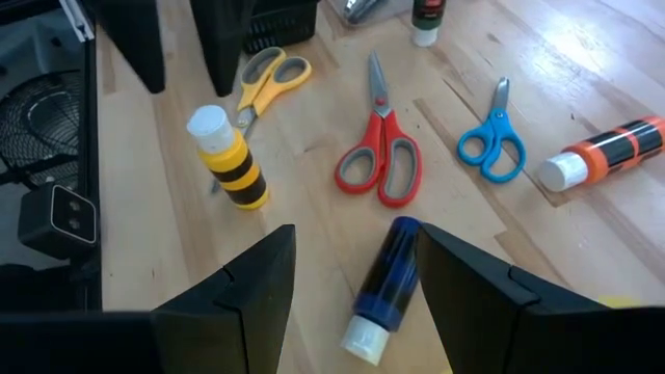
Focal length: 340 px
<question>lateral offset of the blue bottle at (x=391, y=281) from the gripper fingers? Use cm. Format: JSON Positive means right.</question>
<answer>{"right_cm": 2.9}</answer>
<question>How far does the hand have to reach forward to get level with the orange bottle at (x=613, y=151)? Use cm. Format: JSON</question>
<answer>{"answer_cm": 15.5}</answer>
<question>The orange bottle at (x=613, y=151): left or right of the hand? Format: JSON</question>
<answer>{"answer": "right"}</answer>
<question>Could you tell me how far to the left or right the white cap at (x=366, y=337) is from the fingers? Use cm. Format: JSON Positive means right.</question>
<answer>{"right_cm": 1.1}</answer>
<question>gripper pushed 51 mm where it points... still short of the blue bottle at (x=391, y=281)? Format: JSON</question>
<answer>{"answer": true}</answer>
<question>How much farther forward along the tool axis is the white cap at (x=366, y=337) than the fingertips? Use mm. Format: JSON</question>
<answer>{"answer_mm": 68}</answer>
